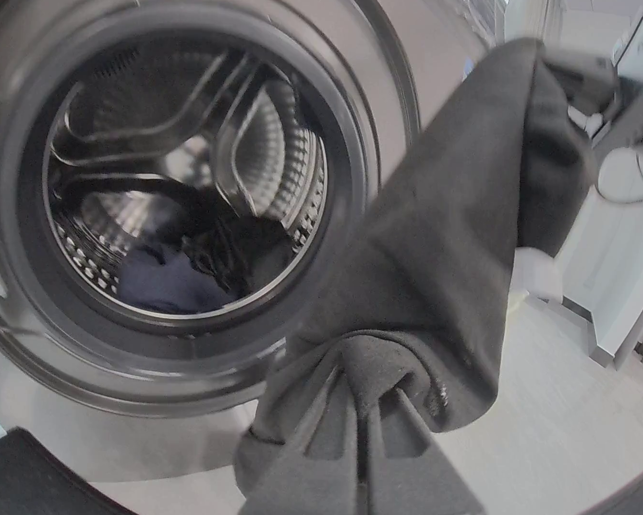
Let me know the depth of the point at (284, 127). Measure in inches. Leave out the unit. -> 18.4
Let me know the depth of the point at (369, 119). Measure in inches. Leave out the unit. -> 7.9
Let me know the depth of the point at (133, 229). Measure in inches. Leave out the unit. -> 15.8
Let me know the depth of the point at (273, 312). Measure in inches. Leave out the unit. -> 12.0
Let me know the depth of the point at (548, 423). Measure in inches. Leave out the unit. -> 21.6
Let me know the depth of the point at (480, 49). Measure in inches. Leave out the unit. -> 7.7
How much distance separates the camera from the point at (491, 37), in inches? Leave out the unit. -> 7.2
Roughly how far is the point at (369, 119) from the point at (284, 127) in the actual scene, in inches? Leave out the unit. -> 12.7
